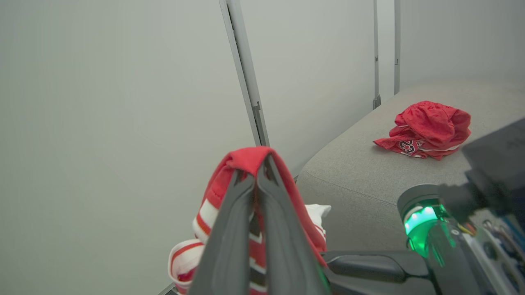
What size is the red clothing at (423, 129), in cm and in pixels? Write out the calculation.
True size ~ 12.7 cm
Edge pixels: (417, 156), (431, 101)
Apparent size = sqrt((431 - 417)**2 + (156 - 101)**2) = 57 px
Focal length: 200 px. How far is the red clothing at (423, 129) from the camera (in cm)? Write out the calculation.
Distance = focal length * true size / apparent size = 200 * 12.7 / 57 = 44.6 cm
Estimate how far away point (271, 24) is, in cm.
74.4
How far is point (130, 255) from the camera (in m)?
0.54
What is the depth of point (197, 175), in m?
0.64
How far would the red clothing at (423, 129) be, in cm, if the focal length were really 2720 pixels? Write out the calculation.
Distance = focal length * true size / apparent size = 2720 * 12.7 / 57 = 606.0 cm
